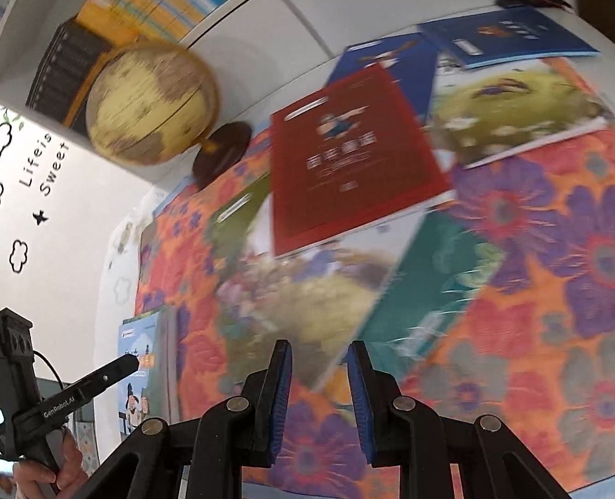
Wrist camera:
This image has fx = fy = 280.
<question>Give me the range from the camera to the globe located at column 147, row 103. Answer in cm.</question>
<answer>27 cm</answer>
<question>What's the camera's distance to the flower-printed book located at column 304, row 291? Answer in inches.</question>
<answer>9 in</answer>
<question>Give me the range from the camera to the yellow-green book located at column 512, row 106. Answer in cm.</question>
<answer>19 cm</answer>
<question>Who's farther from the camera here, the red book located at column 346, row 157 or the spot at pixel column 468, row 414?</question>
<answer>the red book located at column 346, row 157</answer>
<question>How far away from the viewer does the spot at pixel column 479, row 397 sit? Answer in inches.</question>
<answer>6 in</answer>
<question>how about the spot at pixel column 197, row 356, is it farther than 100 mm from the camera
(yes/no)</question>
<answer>yes</answer>
